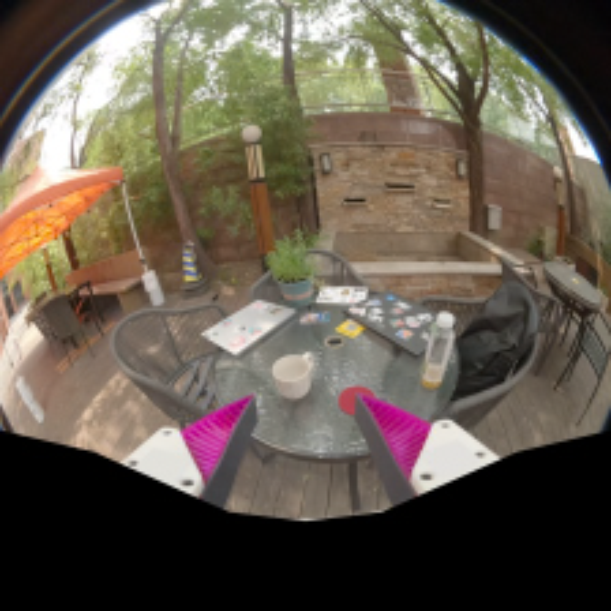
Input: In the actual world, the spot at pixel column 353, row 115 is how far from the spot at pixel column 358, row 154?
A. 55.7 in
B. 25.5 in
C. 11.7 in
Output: B
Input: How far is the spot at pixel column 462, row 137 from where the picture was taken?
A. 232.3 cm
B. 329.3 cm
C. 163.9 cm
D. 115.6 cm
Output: A
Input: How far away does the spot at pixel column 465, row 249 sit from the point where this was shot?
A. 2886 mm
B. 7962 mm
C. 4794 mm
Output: A
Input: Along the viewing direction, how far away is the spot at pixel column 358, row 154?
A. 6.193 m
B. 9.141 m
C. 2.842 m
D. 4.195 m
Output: C
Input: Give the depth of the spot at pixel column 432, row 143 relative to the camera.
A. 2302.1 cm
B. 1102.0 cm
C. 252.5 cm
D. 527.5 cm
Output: C
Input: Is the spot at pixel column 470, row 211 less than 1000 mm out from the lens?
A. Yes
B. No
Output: B
